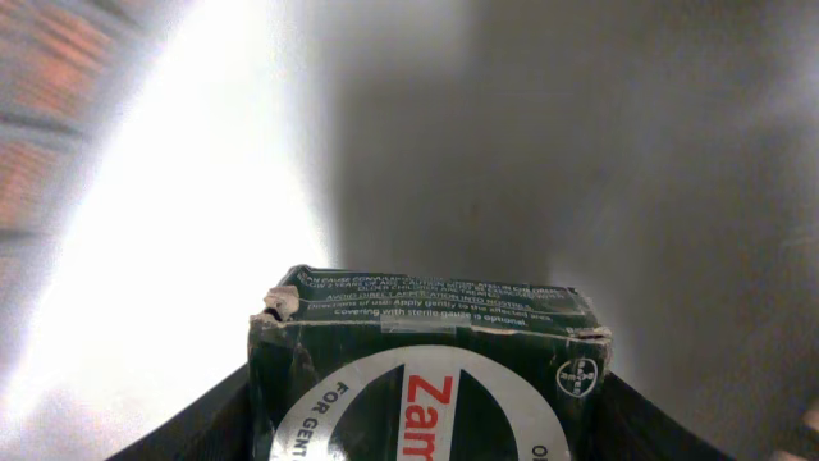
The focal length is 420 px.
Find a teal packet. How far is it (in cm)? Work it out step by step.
Location: (416, 369)
Opposite edges: (248, 363), (607, 363)
Size in the image = 607 - 248 = 359 px
Actual size ≈ 6.1 cm
Depth = focal length * actual size / size in the image = 420 * 6.1 / 359 = 7.1 cm
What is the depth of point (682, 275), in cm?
13.2
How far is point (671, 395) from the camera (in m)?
0.137
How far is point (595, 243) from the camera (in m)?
0.132
